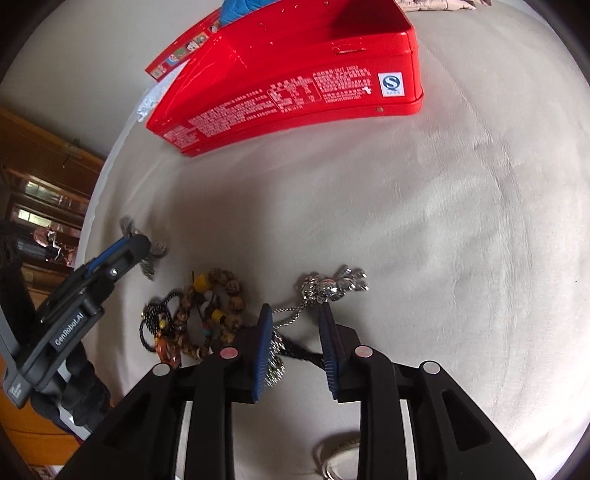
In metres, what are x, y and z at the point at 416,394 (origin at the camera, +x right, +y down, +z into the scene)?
(0.039, 0.046, 0.054)

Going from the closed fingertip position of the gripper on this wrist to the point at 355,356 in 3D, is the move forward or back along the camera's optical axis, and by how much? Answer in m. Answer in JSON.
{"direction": "back", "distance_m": 0.060}

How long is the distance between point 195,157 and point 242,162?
0.266 ft

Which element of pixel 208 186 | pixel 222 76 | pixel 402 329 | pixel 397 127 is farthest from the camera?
pixel 222 76

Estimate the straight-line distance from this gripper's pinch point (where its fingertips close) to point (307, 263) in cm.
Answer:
3.0

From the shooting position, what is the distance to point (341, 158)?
0.139m

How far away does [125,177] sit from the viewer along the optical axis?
330 mm

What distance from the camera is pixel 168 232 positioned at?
20.5 cm

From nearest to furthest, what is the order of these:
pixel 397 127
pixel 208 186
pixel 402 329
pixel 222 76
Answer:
pixel 402 329 → pixel 397 127 → pixel 208 186 → pixel 222 76

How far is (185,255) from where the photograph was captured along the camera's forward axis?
183 mm

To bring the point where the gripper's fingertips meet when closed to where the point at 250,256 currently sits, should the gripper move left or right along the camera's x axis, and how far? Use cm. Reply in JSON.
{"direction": "left", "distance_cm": 3.1}

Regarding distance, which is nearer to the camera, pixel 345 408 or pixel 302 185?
pixel 345 408

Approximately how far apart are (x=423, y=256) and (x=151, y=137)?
17.87 inches

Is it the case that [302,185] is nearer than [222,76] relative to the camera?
Yes

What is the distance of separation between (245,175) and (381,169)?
0.106 meters

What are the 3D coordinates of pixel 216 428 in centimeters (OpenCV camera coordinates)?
(-1.9, 4.3, 4.0)

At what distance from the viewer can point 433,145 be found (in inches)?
4.46

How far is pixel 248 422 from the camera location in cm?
12.3

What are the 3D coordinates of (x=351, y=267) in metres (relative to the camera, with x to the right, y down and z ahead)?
(0.031, 0.008, 0.121)

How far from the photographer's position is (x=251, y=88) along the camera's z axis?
0.126 m

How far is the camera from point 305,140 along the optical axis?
156mm

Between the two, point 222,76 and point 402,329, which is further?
point 222,76

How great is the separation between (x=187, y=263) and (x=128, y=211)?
0.651ft

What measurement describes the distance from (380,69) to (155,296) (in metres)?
0.262

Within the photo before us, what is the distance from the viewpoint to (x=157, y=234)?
0.214m

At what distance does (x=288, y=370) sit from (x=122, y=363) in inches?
10.13

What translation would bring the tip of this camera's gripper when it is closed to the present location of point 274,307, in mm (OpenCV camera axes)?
(-13, -2, 6)
